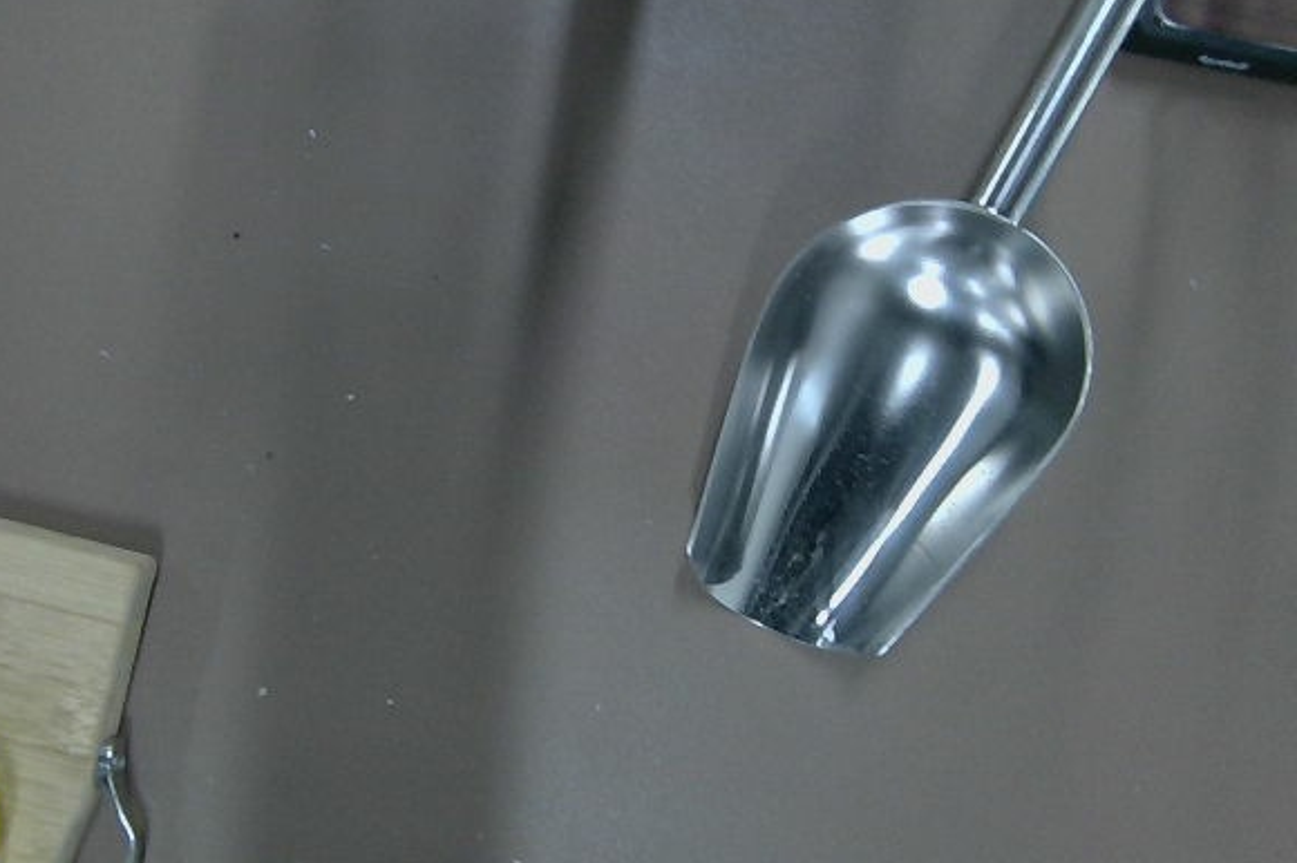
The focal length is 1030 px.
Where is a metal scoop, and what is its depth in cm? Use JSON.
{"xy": [911, 381], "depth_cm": 31.6}
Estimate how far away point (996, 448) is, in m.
0.316
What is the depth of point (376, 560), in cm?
35.1
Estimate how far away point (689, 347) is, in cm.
35.2
